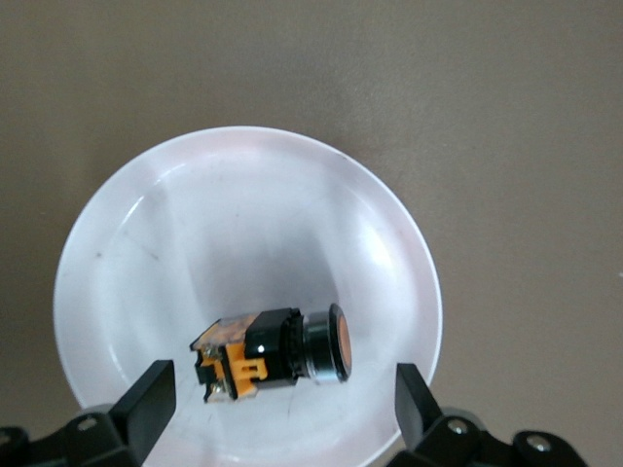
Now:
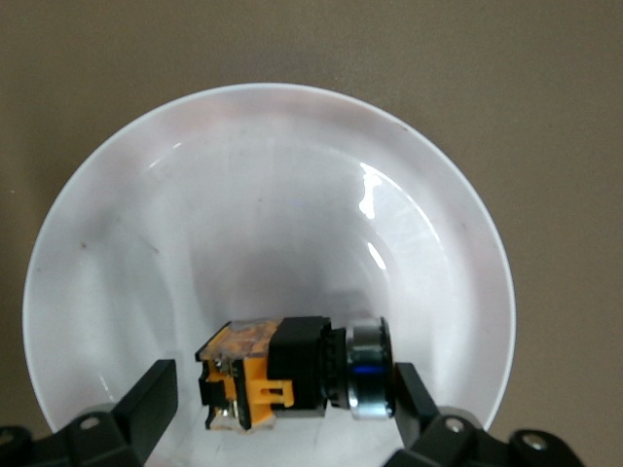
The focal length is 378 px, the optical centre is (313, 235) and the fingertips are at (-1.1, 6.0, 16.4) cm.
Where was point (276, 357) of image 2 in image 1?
[250, 341]
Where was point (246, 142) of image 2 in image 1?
[224, 170]
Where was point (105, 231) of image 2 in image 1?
[116, 242]
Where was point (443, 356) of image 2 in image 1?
[391, 338]
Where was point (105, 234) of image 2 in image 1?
[116, 246]
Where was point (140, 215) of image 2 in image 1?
[143, 229]
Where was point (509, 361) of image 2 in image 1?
[438, 342]
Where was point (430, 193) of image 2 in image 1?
[373, 207]
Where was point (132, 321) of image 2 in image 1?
[140, 316]
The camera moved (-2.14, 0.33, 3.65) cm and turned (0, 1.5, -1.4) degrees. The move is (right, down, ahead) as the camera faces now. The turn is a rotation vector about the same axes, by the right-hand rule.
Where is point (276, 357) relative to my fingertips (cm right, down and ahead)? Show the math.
Same point in image 1: (250, 341)
Lens distortion: small
Corrected for the turn = (250, 341) rotated by (0, -1.5, 1.4) degrees = (237, 340)
Disparity in x = 237 - 276 = -39 px
Pixels from centre = 237 - 313 = -76 px
Depth = (focal length * move right - pixels from centre * move ahead) / disparity = (378 * (-2.14) - (-76) * 3.65) / (-39) = (-808.92 - (-277.4)) / (-39) = -531.52 / (-39) = 13.6 cm
Right of the camera = (x - centre x) * depth / focal length = (276 - 313) * 13.6 / 378 = -1.3 cm
Down from the camera = (y - centre y) * depth / focal length = (357 - 235) * 13.6 / 378 = 4.4 cm
From the fingertips = (right, down, depth) - fingertips = (-1.3, 4.4, 13.6) - (-1.1, 6.0, 16.4) = (-0.2, -1.6, -2.8) cm
Between the fingers? no
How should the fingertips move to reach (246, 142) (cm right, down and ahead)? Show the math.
Same point in image 1: (224, 170)
Lens distortion: small
Corrected for the turn = (224, 170) rotated by (0, -1.5, 1.4) degrees = (215, 167)
Disparity in x = 215 - 246 = -31 px
Pixels from centre = 215 - 313 = -98 px
Depth = (focal length * move right - pixels from centre * move ahead) / disparity = (378 * (-2.14) - (-98) * 3.65) / (-31) = (-808.92 - (-357.7)) / (-31) = -451.22 / (-31) = 14.6 cm
Right of the camera = (x - centre x) * depth / focal length = (246 - 313) * 14.6 / 378 = -2.6 cm
Down from the camera = (y - centre y) * depth / focal length = (142 - 235) * 14.6 / 378 = -3.6 cm
From the fingertips = (right, down, depth) - fingertips = (-2.6, -3.6, 14.6) - (-1.1, 6.0, 16.4) = (-1.5, -9.6, -1.8) cm
Between the fingers? no
